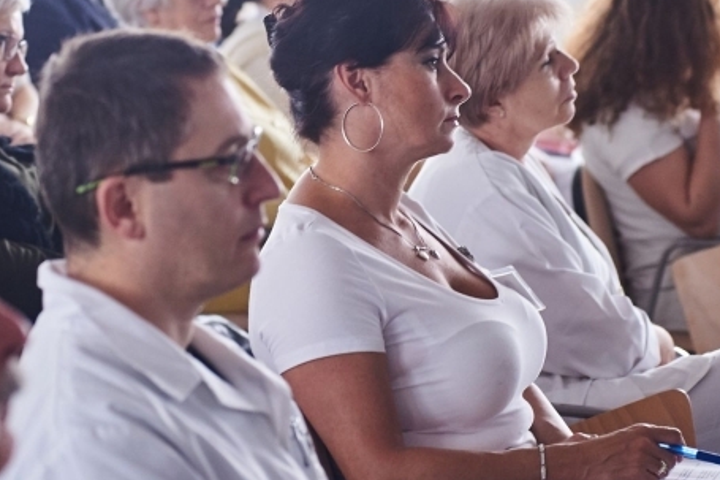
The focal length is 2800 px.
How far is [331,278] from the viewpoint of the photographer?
356cm

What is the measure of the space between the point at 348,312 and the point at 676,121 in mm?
3226

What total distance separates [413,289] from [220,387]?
115 cm

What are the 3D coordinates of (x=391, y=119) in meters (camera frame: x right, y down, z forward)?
(0.04, -0.17, 3.92)

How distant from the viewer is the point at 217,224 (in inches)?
105

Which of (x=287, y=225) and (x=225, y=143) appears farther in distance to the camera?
(x=287, y=225)

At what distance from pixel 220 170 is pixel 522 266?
2.14m

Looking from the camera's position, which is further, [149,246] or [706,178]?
[706,178]

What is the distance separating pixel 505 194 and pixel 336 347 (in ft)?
4.58

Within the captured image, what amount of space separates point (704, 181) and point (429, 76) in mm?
2707

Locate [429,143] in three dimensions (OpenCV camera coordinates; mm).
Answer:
(99, -137, 3984)

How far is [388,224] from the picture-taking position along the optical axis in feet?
13.0

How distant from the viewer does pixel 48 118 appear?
2636 millimetres

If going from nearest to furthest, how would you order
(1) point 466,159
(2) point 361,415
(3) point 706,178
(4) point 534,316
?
(2) point 361,415 < (4) point 534,316 < (1) point 466,159 < (3) point 706,178

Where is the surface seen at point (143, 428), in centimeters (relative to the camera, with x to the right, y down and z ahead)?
(-18, 16, 237)

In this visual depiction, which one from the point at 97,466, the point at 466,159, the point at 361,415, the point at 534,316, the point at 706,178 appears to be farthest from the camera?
the point at 706,178

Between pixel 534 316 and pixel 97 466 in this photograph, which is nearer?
pixel 97 466

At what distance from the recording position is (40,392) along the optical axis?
93.9 inches

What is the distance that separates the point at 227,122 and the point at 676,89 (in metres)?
4.01

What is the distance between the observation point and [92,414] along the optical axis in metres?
2.34

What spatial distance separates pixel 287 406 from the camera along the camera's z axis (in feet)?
9.02

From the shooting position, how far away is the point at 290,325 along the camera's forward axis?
3493mm

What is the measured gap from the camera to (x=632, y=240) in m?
6.86
